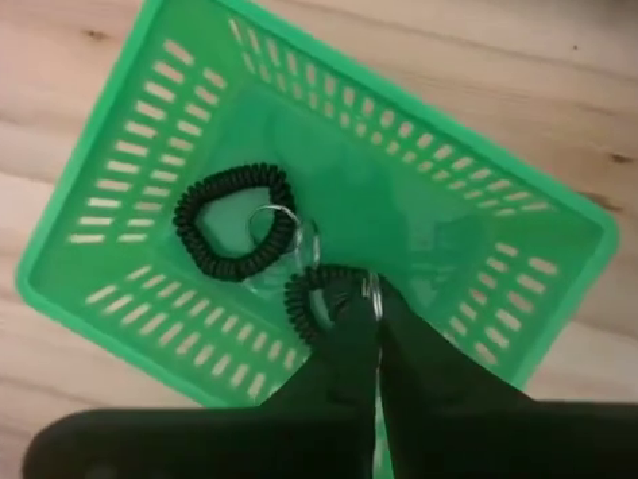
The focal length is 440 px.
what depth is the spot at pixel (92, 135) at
133 millimetres

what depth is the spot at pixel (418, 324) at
87 millimetres

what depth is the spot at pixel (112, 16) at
187 millimetres

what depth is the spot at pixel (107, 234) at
162 millimetres

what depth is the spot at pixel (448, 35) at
177 millimetres

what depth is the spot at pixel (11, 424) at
210 millimetres

